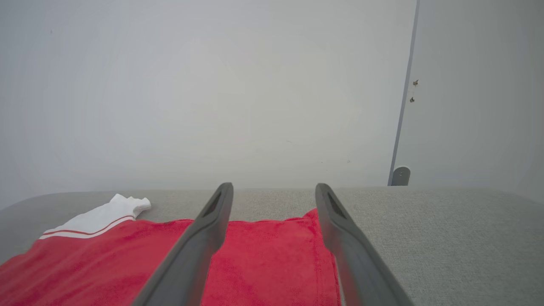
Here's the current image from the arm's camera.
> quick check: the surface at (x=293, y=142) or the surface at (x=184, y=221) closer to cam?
surface at (x=184, y=221)
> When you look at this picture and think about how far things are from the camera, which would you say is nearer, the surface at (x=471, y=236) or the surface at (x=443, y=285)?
surface at (x=443, y=285)
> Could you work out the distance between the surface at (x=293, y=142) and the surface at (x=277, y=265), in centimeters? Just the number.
34.0
